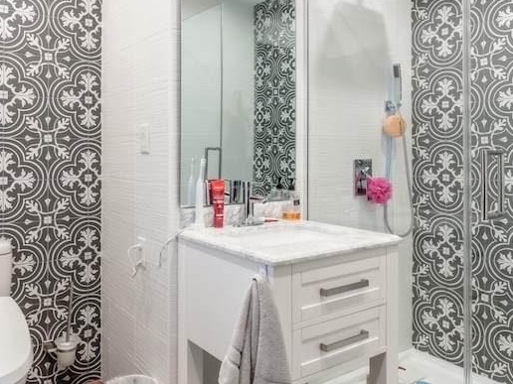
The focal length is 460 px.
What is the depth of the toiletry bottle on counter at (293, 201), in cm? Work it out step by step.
Endpoints: (293, 179), (285, 219)
Actual span ≈ 19.1 cm
Span in pixels = √((293 − 285)² + (219 − 179)²) = 41 px
Depth = focal length × actual span ÷ span in pixels = 460 × 19.1 ÷ 41 = 214.3 cm
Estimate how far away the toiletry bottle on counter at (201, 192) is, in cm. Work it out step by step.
Endpoints: (202, 158), (199, 226)
Actual span ≈ 26.9 cm
Span in pixels = √((202 − 199)² + (226 − 158)²) = 68 px
Depth = focal length × actual span ÷ span in pixels = 460 × 26.9 ÷ 68 = 182.0 cm
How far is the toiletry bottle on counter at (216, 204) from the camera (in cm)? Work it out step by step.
Endpoints: (217, 179), (217, 228)
Actual span ≈ 19.4 cm
Span in pixels = 228 − 179 = 49 px
Depth = focal length × actual span ÷ span in pixels = 460 × 19.4 ÷ 49 = 182.1 cm
